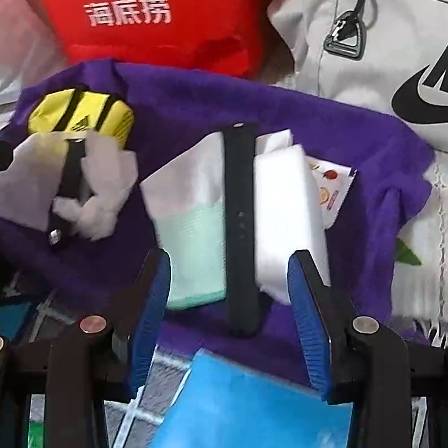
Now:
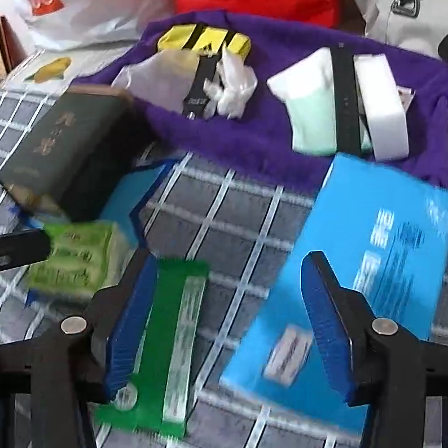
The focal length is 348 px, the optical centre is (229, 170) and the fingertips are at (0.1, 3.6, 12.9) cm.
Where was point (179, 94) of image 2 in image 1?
[46, 201]
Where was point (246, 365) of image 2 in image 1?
out of view
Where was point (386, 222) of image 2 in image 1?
out of view
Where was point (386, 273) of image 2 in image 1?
out of view
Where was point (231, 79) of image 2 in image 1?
[97, 181]
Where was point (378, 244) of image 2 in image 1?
out of view
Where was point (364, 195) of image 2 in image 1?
[224, 430]
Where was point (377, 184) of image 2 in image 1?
[247, 407]
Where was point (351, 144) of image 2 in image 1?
[244, 288]
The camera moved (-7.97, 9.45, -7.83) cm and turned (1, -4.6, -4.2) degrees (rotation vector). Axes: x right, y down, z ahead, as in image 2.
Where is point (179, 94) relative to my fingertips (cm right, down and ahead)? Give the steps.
In image 1: (46, 201)
Lens distortion: too large to triangulate
Depth by eye ≈ 33.8 cm
Right of the camera ≈ -4.9 cm
Down from the camera ≈ -7.6 cm
Offset = (right, down, depth) - fingertips = (-4.9, -7.6, 33.8) - (0.1, 3.6, 12.9) = (-5.0, -11.2, 20.9) cm
Is that point where the fingertips would close? no
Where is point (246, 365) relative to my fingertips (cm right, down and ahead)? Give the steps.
In image 1: out of view, so can't triangulate
Depth by eye ≈ 14.2 cm
Right of the camera ≈ 0.8 cm
Down from the camera ≈ 9.0 cm
Offset = (right, down, depth) - fingertips = (0.8, 9.0, 14.2) - (0.1, 3.6, 12.9) = (0.7, 5.4, 1.3) cm
Is that point where the fingertips would close? no
